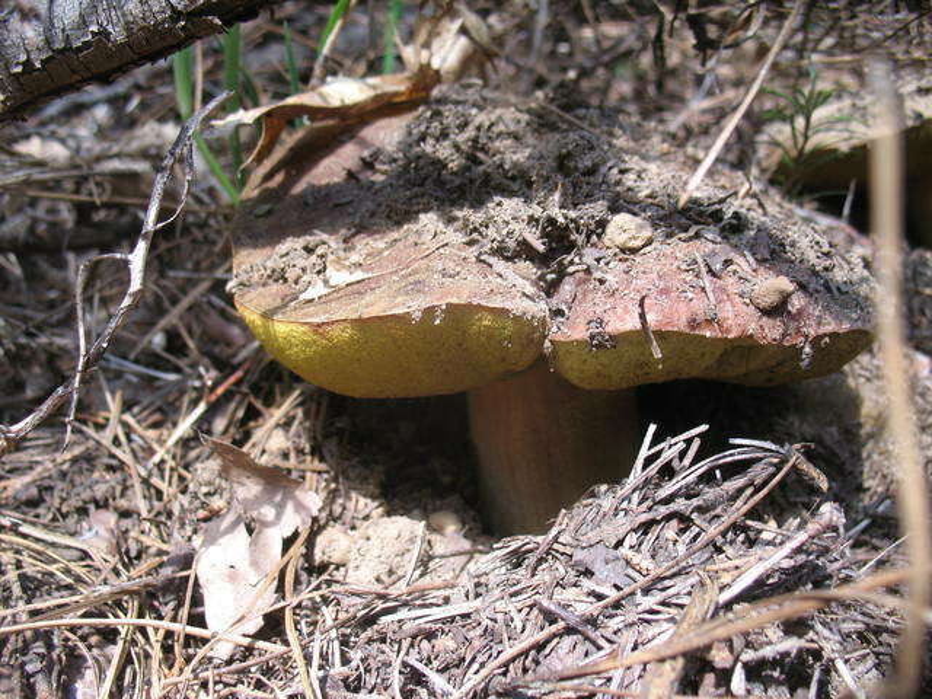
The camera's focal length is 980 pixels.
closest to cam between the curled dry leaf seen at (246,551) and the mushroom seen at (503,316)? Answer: the mushroom
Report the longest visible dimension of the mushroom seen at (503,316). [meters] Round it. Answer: 0.13 m
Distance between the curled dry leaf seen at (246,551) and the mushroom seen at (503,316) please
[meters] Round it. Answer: 0.08 m
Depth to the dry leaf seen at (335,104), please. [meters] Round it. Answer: 0.24 m
